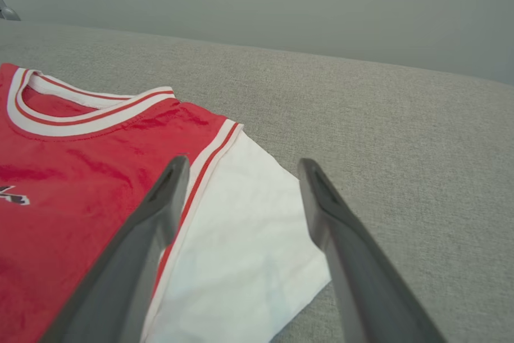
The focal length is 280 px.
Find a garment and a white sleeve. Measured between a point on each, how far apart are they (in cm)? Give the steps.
Garment: pixel (22, 159), depth ~ 20.9 cm
White sleeve: pixel (249, 273), depth ~ 16.1 cm
Offset in the image plane ~ 18.2 cm
Depth offset = 20.9 - 16.1 = 4.8 cm
Distance = sqrt(offset in the image plane**2 + depth offset**2) = sqrt(18.2**2 + 4.8**2) = 18.8 cm
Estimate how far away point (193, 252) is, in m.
0.168
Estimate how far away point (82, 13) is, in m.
0.625
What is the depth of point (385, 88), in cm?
28.6
